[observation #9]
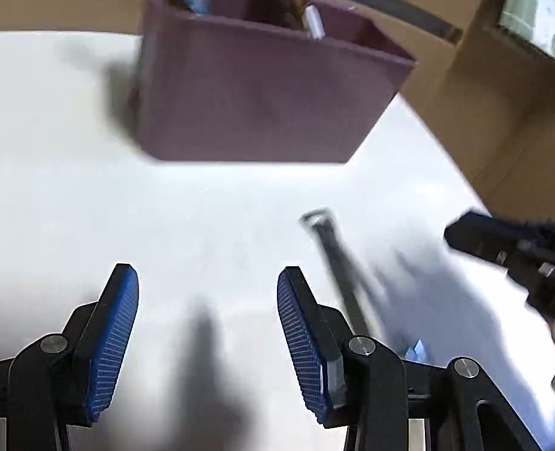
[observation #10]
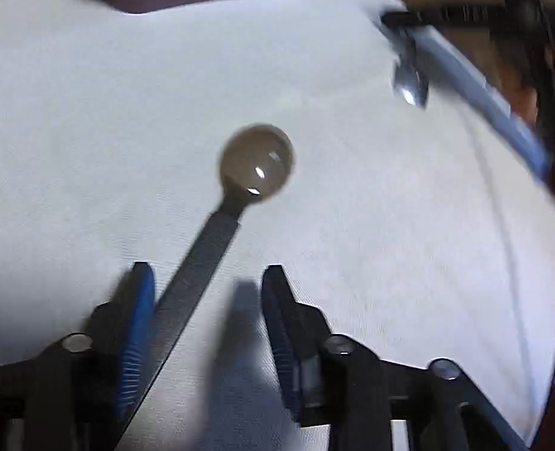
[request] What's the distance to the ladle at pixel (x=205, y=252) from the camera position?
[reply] 137 mm.
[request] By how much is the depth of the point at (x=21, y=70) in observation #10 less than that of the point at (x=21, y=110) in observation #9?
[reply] 63 mm.
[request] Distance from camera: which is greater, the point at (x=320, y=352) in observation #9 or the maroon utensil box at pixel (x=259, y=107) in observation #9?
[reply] The maroon utensil box at pixel (x=259, y=107) in observation #9.
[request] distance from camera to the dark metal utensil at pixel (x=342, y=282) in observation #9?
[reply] 225 mm.
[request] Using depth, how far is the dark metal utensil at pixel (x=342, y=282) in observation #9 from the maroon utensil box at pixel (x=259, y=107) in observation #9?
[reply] 118 mm.
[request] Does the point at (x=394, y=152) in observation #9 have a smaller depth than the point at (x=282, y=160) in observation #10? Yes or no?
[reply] No.
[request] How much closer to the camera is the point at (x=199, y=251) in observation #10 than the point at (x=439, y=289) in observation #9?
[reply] 121 mm.
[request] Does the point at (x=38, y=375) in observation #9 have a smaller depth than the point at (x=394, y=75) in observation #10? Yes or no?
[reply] Yes.
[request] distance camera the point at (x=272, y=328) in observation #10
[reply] 105 mm.
